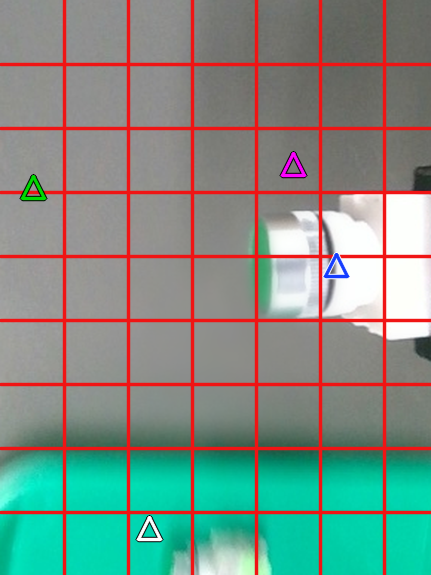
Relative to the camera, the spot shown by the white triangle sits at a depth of 14.8 inches.
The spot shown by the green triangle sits 13.0 inches from the camera.
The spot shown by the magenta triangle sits 14.5 inches from the camera.
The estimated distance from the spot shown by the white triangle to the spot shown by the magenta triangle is 9.7 inches.
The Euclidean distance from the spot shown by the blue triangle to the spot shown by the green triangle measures 9.3 inches.
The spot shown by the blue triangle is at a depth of 5.6 inches.
